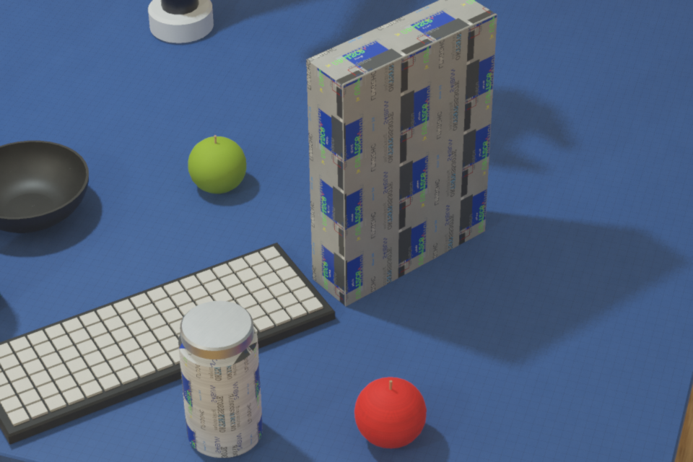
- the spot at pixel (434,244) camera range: 5.9 ft
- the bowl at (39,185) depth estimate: 6.3 ft
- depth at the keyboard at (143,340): 5.6 ft
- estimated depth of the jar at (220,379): 5.0 ft
